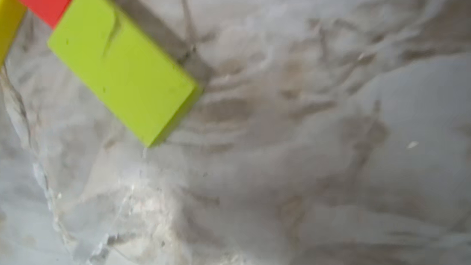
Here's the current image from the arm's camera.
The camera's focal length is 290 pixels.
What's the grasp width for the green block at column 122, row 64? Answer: About 3.1 centimetres across.
